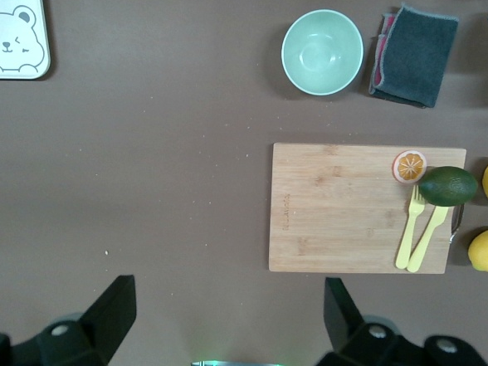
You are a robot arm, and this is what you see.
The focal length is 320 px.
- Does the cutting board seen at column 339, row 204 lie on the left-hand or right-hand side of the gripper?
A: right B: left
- A: right
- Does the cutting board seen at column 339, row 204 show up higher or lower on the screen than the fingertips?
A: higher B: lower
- A: higher
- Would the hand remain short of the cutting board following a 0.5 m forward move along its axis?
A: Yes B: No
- B: No
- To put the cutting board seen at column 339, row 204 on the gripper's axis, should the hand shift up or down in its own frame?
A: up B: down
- B: down
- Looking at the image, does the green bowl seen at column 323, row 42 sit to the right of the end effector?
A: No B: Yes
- B: Yes
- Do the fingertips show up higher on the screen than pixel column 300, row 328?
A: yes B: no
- A: yes
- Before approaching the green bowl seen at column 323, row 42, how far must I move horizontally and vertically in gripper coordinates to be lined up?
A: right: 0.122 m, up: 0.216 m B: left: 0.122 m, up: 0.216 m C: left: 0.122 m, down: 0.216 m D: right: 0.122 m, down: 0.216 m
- A: right: 0.122 m, up: 0.216 m
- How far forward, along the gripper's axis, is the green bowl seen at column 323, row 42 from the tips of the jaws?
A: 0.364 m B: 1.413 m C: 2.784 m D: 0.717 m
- A: 0.364 m
